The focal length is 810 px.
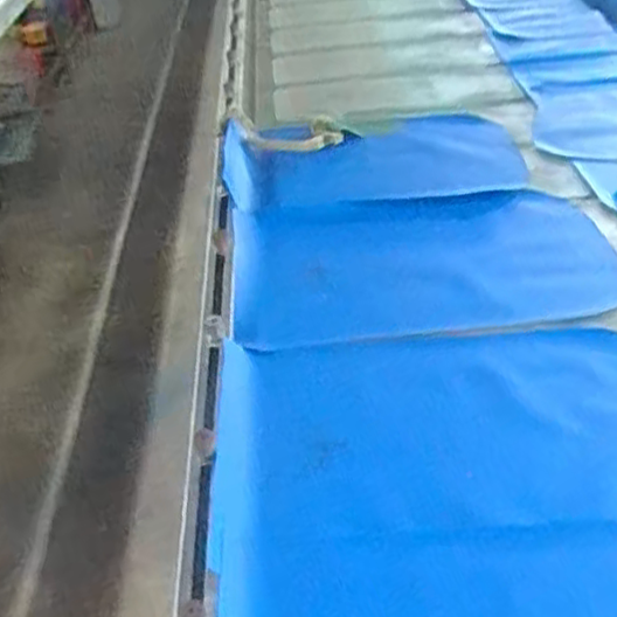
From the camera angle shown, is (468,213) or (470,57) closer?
(468,213)

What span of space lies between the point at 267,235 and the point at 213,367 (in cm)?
35.8

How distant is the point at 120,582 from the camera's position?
6.370 ft

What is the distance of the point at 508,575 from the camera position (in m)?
0.85

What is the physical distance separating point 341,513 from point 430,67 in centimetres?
162.7

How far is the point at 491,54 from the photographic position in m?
2.33

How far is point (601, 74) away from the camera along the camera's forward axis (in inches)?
81.15

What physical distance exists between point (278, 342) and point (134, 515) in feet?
3.53

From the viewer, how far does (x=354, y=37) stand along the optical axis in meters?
2.42

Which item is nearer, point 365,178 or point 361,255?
point 361,255

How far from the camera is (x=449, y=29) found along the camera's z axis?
8.049 feet

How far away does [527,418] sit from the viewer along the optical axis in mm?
1001

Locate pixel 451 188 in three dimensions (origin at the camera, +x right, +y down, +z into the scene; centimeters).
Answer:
(26.3, -22.1, 151.0)

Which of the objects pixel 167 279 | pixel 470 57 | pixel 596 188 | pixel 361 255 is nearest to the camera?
pixel 361 255

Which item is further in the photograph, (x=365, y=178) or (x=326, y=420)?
(x=365, y=178)

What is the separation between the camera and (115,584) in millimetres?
1950

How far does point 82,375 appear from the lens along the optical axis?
2.41 metres

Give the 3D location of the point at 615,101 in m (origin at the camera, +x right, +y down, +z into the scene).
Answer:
(0.696, -0.471, 1.877)

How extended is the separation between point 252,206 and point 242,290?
0.29m

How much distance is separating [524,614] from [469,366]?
14.48 inches

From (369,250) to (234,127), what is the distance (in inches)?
22.81

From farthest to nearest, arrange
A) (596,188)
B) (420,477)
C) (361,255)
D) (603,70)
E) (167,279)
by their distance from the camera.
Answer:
(167,279), (603,70), (596,188), (361,255), (420,477)

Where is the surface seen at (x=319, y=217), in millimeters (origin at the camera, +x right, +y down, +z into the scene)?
(20, -164, 1478)
